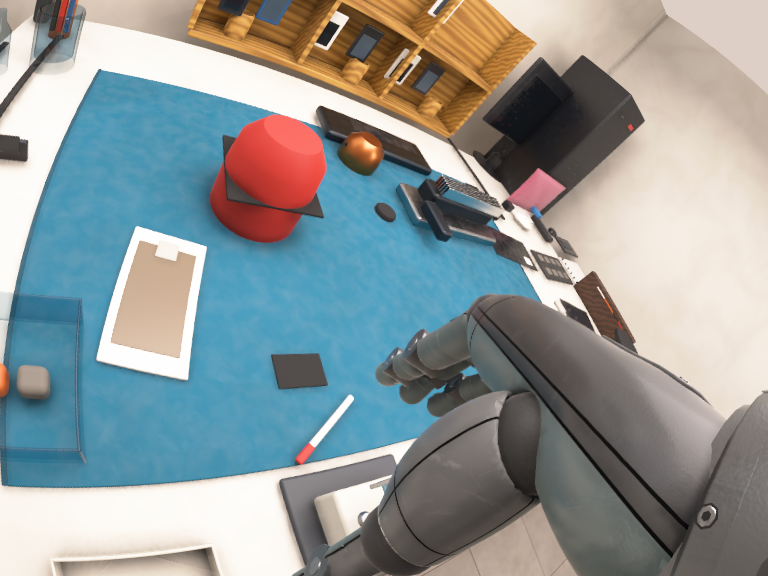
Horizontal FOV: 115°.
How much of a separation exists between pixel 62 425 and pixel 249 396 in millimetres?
366

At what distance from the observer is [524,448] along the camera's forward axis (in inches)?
2.96

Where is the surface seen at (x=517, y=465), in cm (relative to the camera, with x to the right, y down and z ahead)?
(3.0, 3.9, 7.5)

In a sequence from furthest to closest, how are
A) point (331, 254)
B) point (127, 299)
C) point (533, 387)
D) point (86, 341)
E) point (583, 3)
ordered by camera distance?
1. point (583, 3)
2. point (331, 254)
3. point (127, 299)
4. point (86, 341)
5. point (533, 387)

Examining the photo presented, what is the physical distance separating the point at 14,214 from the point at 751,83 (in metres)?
4.12

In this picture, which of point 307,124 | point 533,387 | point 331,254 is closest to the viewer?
point 533,387

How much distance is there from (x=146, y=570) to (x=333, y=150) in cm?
147.7

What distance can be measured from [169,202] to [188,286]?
26.3 cm

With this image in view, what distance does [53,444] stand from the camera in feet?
1.35

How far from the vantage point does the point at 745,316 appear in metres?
1.86

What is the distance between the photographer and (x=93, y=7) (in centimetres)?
118.0

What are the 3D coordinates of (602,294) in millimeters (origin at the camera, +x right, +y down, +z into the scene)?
(1408, 42, 2197)

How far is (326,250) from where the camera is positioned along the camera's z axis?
1.09 metres

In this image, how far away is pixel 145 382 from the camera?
58.1 cm

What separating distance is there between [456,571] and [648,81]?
380.2cm

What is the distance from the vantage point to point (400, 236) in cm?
137.7

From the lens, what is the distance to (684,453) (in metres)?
0.04

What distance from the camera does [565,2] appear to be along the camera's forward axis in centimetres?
201.5

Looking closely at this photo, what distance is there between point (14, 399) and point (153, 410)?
0.26 metres

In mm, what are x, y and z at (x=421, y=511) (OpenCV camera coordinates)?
(9, 56, 85)

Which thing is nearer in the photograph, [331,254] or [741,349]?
[331,254]

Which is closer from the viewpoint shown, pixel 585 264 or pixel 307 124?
pixel 307 124

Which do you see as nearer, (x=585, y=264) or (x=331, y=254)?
(x=331, y=254)
